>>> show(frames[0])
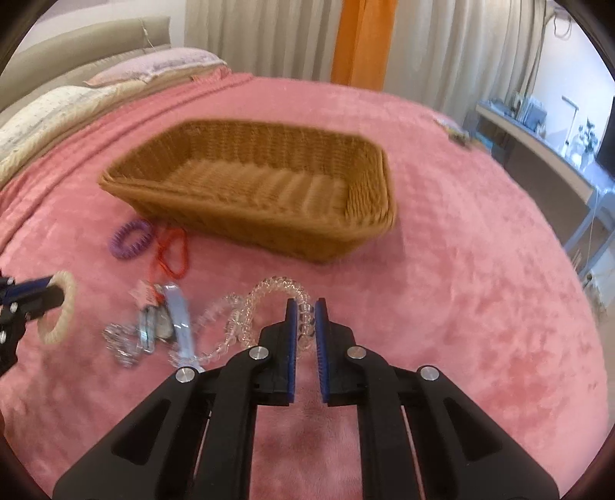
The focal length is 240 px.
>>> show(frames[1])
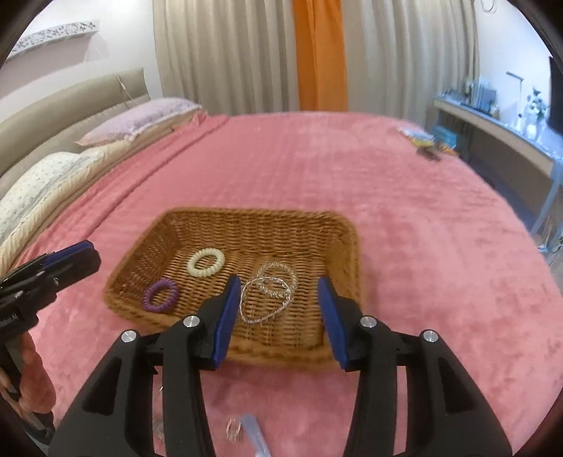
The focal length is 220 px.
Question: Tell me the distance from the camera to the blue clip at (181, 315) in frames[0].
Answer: Roughly 5.5 inches

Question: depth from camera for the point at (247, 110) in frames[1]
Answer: Roughly 68.1 inches

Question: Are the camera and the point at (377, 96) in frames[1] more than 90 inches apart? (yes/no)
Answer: No

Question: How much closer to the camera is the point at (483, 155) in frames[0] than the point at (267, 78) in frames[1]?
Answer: 36.9 inches

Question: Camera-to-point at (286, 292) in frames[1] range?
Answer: Roughly 9.3 inches

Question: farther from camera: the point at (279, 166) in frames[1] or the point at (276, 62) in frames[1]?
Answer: The point at (276, 62) in frames[1]

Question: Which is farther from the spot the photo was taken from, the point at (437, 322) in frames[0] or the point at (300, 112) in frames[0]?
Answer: The point at (300, 112) in frames[0]

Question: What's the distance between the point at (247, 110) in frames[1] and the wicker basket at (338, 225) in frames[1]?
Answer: Roughly 72.9 inches

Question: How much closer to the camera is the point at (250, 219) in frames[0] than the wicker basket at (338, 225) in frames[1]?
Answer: 4.3 inches

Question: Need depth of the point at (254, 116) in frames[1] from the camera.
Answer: Roughly 44.8 inches

